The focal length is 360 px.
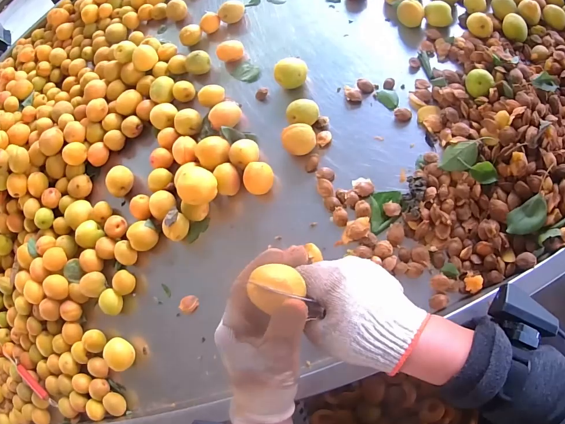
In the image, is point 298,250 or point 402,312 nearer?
point 402,312

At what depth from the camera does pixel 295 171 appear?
0.478 meters

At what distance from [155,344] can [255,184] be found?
0.965 ft

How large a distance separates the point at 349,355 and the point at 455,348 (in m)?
0.085

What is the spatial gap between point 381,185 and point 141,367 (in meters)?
0.460

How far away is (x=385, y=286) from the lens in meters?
0.273

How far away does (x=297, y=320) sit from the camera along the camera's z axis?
0.804ft

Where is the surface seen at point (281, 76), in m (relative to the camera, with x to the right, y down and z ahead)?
(0.000, -0.194, 0.486)

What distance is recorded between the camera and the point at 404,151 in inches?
17.81

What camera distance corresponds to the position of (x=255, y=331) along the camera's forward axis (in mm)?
266

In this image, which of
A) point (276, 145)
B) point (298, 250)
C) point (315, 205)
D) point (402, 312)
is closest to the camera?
point (402, 312)

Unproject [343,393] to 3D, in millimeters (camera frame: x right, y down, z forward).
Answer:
(114, 332, 588)

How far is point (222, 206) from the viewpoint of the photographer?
1.649 feet

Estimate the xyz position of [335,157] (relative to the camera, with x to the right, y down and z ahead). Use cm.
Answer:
(7.1, -7.2, 47.0)

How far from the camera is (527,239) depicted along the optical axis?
1.133 feet

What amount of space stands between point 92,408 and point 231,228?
361mm

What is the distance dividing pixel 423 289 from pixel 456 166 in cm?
15.8

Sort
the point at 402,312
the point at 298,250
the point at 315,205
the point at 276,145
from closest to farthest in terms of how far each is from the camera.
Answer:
the point at 402,312 < the point at 298,250 < the point at 315,205 < the point at 276,145

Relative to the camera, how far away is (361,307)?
0.250 metres

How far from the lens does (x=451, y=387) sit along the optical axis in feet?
0.770

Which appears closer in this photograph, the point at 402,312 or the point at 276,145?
the point at 402,312

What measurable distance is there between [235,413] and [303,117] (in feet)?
1.190
